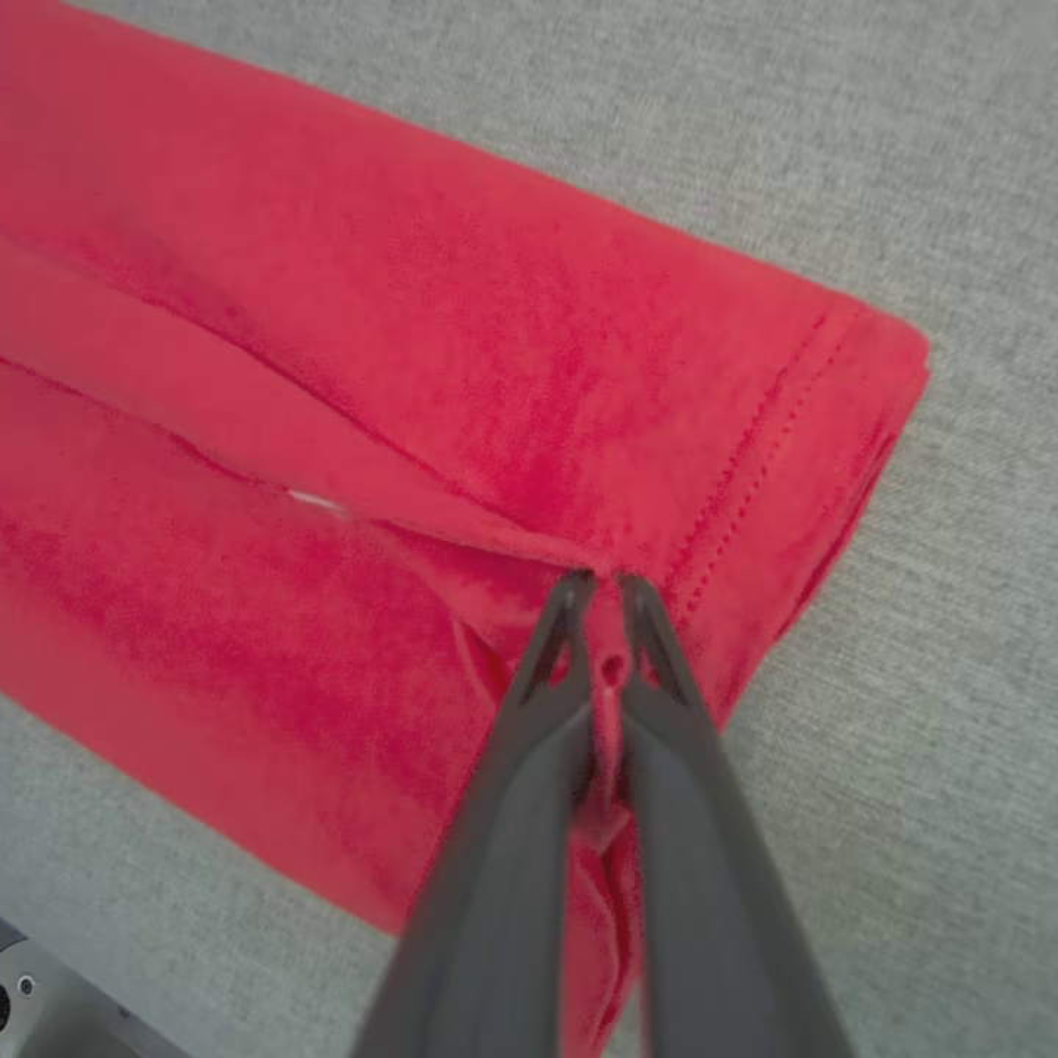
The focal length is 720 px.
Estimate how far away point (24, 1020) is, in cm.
38.4
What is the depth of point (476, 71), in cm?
14.6
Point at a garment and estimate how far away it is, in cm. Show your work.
Location: (194, 379)
Opposite edges: (66, 731), (321, 94)
Apparent span = √((321 - 66)² + (731 - 94)²) = 686 px
True span ≈ 14.4 cm
Depth = focal length · true span / apparent span = 720 · 14.4 / 686 = 15.1 cm
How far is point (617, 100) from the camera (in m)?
0.140
